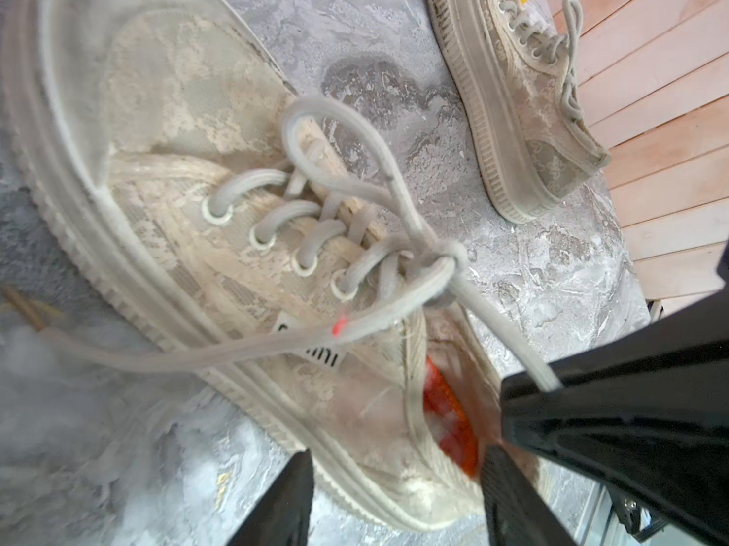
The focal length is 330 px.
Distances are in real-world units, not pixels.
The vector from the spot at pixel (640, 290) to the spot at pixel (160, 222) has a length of 637 mm.
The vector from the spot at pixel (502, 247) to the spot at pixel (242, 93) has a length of 234 mm.
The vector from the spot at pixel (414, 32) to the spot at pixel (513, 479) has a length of 300 mm.
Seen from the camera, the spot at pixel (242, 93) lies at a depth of 125 mm.
